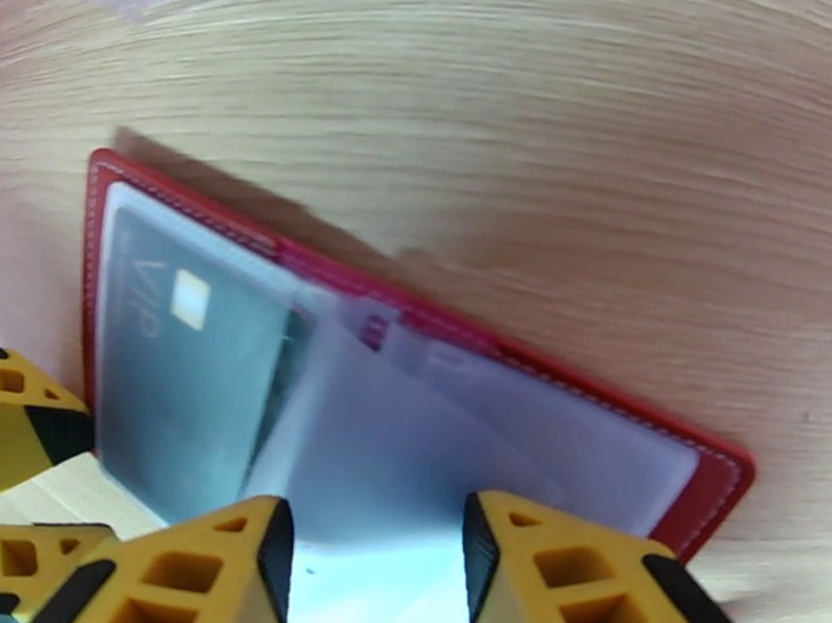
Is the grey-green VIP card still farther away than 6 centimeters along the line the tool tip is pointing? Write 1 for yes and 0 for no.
0
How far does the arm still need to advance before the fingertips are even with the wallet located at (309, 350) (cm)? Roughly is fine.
2
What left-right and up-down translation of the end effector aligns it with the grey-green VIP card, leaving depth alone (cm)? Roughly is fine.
left by 4, then up by 2
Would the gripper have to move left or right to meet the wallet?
left
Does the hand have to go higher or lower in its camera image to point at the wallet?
up
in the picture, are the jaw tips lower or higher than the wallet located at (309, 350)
lower
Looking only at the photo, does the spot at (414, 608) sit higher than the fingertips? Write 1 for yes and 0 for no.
0
